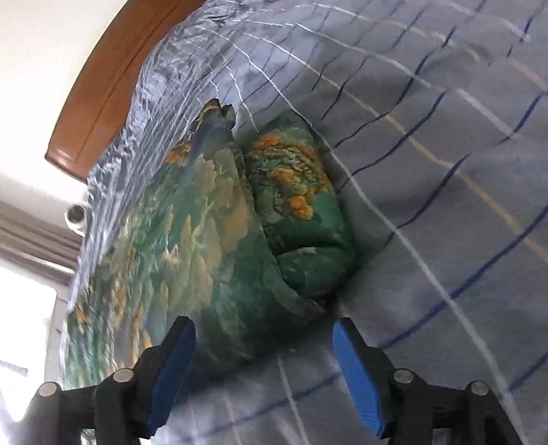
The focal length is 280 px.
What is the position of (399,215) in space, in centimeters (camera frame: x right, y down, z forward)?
(6.6, -0.5, 13.5)

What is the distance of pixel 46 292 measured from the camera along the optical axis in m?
1.761

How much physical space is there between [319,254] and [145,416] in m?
0.102

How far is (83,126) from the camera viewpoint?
1493 millimetres

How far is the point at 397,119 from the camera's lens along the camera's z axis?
16.0cm

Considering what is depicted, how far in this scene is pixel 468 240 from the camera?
103 mm

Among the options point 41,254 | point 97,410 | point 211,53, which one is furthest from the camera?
point 41,254

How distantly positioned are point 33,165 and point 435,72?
101.17 inches

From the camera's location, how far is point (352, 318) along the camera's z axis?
129mm

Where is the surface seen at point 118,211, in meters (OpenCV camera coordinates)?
(-0.476, -0.041, 0.755)

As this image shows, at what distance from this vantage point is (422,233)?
122 mm

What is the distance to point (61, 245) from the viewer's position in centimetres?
195.4

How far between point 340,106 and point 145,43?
1.678 meters

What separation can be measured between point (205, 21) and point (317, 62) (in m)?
1.151

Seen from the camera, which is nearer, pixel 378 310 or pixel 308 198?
pixel 378 310

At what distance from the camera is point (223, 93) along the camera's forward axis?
463mm

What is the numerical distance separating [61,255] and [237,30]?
2.283 m

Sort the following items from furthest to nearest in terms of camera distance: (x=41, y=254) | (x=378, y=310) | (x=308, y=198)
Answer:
(x=41, y=254) → (x=308, y=198) → (x=378, y=310)

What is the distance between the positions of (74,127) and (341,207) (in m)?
2.041

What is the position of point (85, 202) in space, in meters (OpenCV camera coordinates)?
(-1.614, -0.212, 1.991)

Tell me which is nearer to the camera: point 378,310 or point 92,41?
point 378,310

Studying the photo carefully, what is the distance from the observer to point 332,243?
0.452 feet

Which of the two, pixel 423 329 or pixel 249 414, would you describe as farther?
pixel 249 414
